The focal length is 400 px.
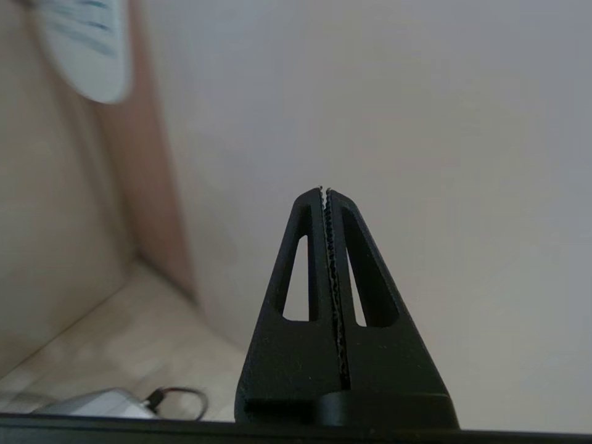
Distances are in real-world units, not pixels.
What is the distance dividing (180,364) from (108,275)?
30.4cm

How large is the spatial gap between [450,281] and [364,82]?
0.236 m

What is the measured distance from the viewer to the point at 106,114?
0.832 metres

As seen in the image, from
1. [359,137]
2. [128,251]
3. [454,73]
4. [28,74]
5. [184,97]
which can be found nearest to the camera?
[454,73]

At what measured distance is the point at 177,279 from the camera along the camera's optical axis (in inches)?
43.01

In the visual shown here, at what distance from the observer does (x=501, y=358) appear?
0.468 m

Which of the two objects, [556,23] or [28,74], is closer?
[556,23]

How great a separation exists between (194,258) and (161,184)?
172mm

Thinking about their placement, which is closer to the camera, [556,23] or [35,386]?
[556,23]

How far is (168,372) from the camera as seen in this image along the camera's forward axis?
3.102ft

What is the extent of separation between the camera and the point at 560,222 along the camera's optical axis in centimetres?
33.3

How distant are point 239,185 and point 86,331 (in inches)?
28.82

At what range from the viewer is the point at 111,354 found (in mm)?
980

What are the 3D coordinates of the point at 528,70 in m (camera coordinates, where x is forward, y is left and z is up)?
(0.286, -0.166, 0.108)

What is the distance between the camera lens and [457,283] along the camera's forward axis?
0.439 metres

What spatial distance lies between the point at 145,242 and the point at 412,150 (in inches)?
36.11

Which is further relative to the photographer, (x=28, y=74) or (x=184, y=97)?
(x=28, y=74)

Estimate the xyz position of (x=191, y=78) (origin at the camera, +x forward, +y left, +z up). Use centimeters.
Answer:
(51.5, 13.7, 18.8)

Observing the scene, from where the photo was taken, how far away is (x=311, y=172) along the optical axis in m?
0.479

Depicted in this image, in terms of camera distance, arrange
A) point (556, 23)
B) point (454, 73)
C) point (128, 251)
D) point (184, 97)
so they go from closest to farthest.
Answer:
1. point (556, 23)
2. point (454, 73)
3. point (184, 97)
4. point (128, 251)

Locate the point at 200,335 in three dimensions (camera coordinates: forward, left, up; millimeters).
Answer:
(1014, 247, -291)

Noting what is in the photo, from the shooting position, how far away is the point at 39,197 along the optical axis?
776mm

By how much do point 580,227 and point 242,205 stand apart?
0.426 meters
